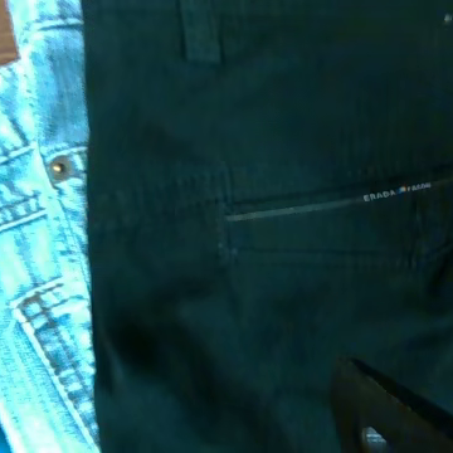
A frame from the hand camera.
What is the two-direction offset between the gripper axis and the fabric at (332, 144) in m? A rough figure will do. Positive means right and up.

[0.06, 0.04]

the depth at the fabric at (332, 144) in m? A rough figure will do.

0.14

